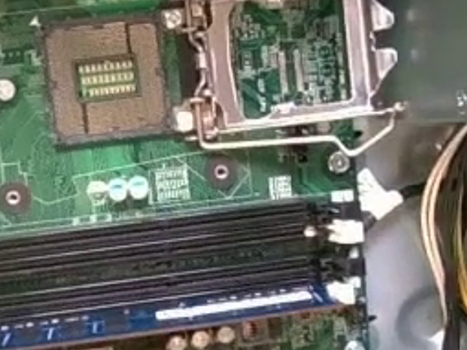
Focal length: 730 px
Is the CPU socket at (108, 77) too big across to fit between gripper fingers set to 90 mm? No
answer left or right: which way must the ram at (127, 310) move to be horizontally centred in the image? Right
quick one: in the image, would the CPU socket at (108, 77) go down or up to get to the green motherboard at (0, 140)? Down
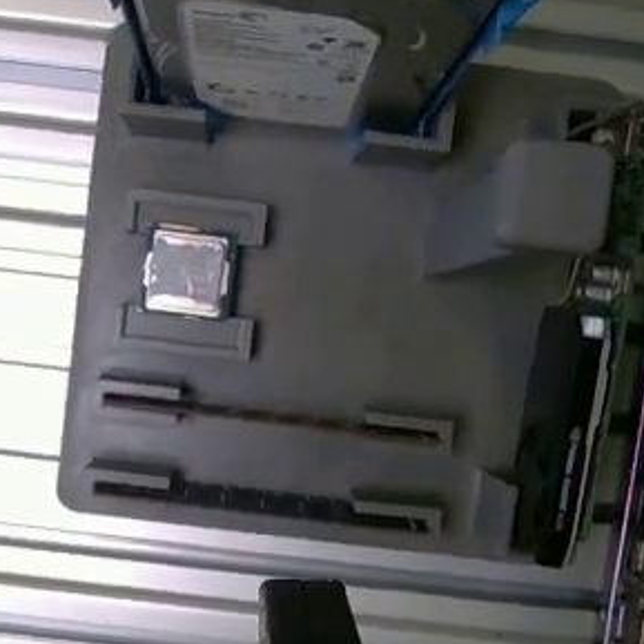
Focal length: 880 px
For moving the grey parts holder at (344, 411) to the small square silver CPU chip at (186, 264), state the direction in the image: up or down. Up
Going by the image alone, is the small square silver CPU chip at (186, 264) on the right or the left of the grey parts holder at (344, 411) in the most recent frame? Left
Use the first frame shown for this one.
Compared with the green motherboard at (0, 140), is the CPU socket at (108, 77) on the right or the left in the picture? Right
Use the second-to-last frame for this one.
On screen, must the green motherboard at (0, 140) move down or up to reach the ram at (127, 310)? Down
